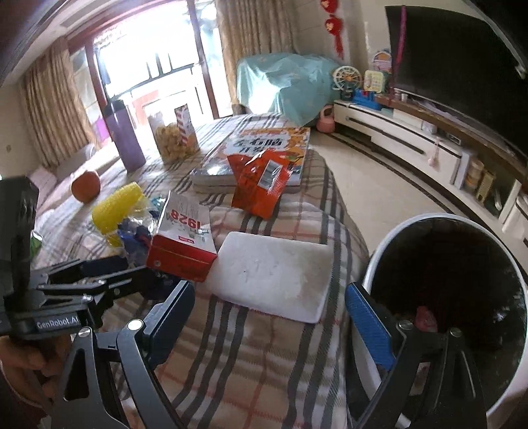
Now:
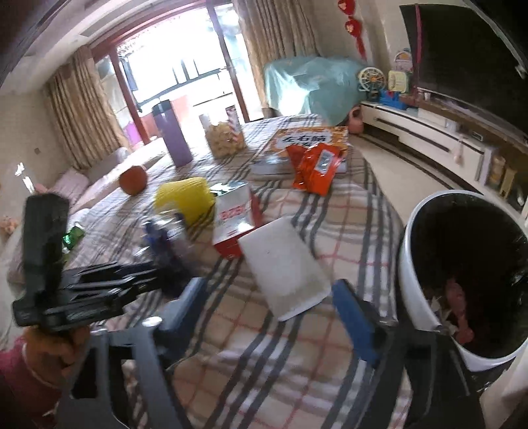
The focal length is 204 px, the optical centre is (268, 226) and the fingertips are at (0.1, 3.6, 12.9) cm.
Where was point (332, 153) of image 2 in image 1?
[280, 165]
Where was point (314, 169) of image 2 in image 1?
[257, 185]
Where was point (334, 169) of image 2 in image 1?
[282, 183]
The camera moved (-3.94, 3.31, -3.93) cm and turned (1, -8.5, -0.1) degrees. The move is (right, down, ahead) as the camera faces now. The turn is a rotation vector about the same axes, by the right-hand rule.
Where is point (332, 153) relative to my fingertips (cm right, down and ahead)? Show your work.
Match in image 1: (280, 165)
Lens distortion: too large to triangulate
Depth by eye ≈ 23.7 cm
Right of the camera ≈ 8.2 cm
Down from the camera ≈ -9.3 cm
From the fingertips = (right, down, depth) - fingertips = (8.2, -9.3, 23.7) - (0.1, 3.6, 12.9) = (8.1, -12.9, 10.8) cm
Would the fingertips close on that exact spot? no
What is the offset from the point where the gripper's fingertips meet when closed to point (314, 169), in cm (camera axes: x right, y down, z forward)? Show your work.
Match in image 1: (257, 185)
Lens distortion: too large to triangulate
Depth by eye ≈ 24.4 cm
Right of the camera ≈ 5.9 cm
Down from the camera ≈ -7.2 cm
From the fingertips = (right, down, depth) - fingertips = (5.9, -7.2, 24.4) - (0.1, 3.6, 12.9) = (5.8, -10.8, 11.5) cm
Would the fingertips close on that exact spot? no
